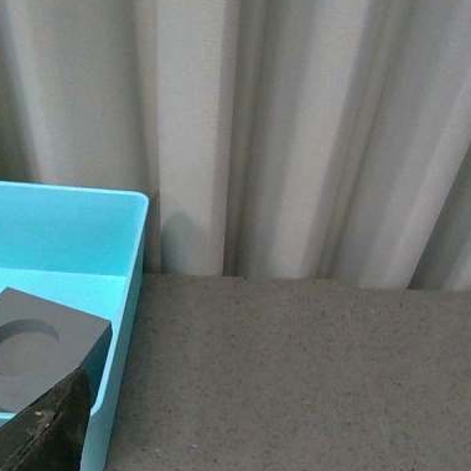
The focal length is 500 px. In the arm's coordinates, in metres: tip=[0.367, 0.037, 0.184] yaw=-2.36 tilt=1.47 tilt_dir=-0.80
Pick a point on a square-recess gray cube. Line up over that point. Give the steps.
Square-recess gray cube: pixel (25, 340)
Where the gripper would land: below the image
Gap right in the image: about -0.153 m
Gap up in the image: about 0.188 m
Image right, in the arm's axes = (cos(yaw), sin(yaw)) = (cos(-2.36), sin(-2.36)) = (-0.710, -0.704)
Image up, in the arm's axes = (-sin(yaw), cos(yaw)) = (0.704, -0.710)
Move = gap right * image right + gap up * image up = -0.153 * (-0.710, -0.704) + 0.188 * (0.704, -0.710) = (0.241, -0.026) m
Target = tip + move = (0.367, 0.037) + (0.241, -0.026) = (0.608, 0.011) m
Distance to move = sqrt(0.241^2 + (-0.026)^2) = 0.242 m
Lined up before the move (within 0.02 m)? 0.242 >= 0.02, so no
